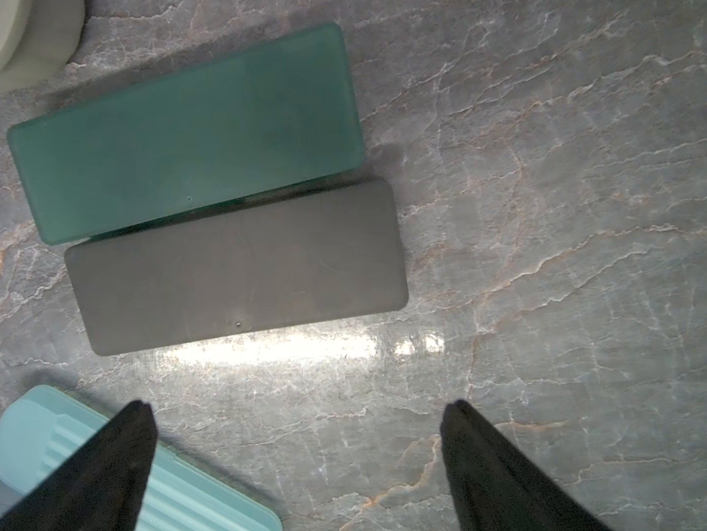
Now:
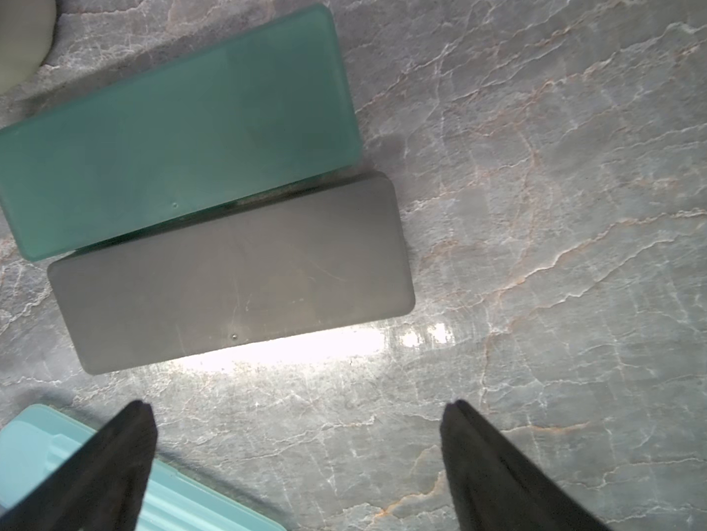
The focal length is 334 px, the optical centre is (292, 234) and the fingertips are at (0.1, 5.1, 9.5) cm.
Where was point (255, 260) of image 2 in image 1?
[261, 253]
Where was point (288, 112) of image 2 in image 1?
[298, 117]
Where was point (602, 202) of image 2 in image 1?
[582, 214]
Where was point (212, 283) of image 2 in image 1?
[219, 273]
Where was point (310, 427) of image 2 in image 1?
[304, 417]
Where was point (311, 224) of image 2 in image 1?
[314, 223]
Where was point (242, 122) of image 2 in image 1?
[255, 126]
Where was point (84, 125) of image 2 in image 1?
[109, 121]
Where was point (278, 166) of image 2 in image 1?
[285, 168]
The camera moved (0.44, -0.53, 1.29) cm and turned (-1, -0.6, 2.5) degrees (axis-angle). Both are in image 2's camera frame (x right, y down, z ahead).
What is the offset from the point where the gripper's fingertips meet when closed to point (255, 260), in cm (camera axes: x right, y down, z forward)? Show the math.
Match in image 1: (261, 253)
Lens distortion: small, but non-square pixels can throw off triangulation
Depth by eye ~ 16.8 cm
Right of the camera = (x - centre x) * depth / focal length = (255 - 292) * 16.8 / 334 = -1.9 cm
Down from the camera = (y - centre y) * depth / focal length = (260 - 234) * 16.8 / 334 = 1.3 cm
From the fingertips = (right, down, depth) - fingertips = (-1.9, 1.3, 16.8) - (0.1, 5.1, 9.5) = (-2.0, -3.8, 7.3) cm
Between the fingers? no
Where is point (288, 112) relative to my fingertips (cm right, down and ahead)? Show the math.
Match in image 1: (298, 117)
Lens distortion: small
Corrected for the turn = (298, 117) rotated by (1, 0.6, -2.5) degrees = (296, 110)
Parallax in x = 296 - 288 = 8 px, too small to triangulate
Depth by eye ~ 15.2 cm
Right of the camera ~ -0.2 cm
Down from the camera ~ -5.2 cm
From the fingertips = (right, down, depth) - fingertips = (-0.2, -5.2, 15.2) - (0.1, 5.1, 9.5) = (-0.3, -10.3, 5.7) cm
Between the fingers? no
